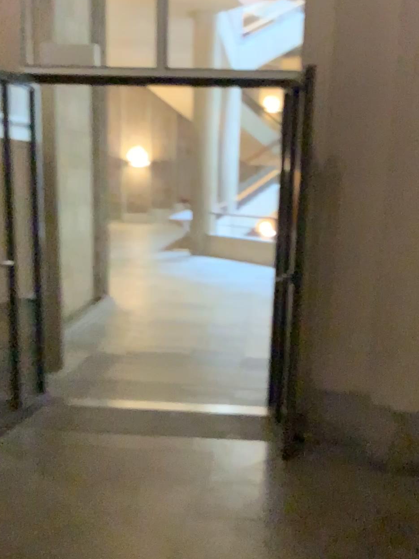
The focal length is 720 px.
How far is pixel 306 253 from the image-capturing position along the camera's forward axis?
166 inches

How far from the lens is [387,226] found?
3.89 m

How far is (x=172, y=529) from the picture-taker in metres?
3.14

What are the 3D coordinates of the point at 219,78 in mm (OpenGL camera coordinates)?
(64, 1261, -4681)

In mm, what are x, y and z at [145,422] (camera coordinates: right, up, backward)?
(-406, -901, -4546)

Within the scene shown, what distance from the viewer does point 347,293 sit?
162 inches

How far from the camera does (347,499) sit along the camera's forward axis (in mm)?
3487

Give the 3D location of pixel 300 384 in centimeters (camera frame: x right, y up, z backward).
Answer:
(55, -64, -438)

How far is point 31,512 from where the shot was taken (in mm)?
3291

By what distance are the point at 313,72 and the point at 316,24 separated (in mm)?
245

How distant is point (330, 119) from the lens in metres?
4.07

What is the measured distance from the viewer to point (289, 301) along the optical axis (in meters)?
4.20

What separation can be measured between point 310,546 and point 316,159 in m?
2.14

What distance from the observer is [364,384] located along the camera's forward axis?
4.07 meters
